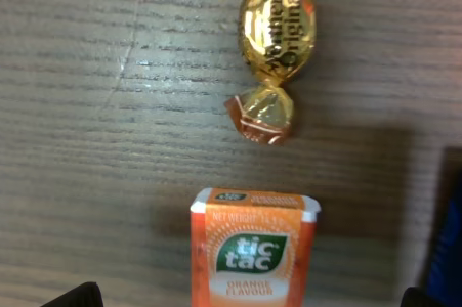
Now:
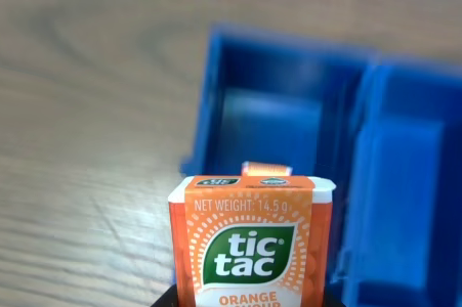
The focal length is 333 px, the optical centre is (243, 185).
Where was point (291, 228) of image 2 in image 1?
moved
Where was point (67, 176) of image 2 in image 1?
out of view
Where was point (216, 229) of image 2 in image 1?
moved
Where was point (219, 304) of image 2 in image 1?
moved
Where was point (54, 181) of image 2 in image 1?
out of view
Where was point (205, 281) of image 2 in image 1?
moved
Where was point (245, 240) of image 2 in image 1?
moved
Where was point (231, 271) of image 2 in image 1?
moved
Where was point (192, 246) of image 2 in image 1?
moved
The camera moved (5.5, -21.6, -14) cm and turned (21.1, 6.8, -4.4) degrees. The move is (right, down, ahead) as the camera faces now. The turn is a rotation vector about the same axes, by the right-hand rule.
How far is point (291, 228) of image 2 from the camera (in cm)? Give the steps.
Same point in image 1: it moved, so can't triangulate
Estimated depth ≈ 7.2 cm
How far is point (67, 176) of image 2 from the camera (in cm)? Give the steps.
Same point in image 1: out of view, so can't triangulate
Estimated depth ≈ 25.3 cm
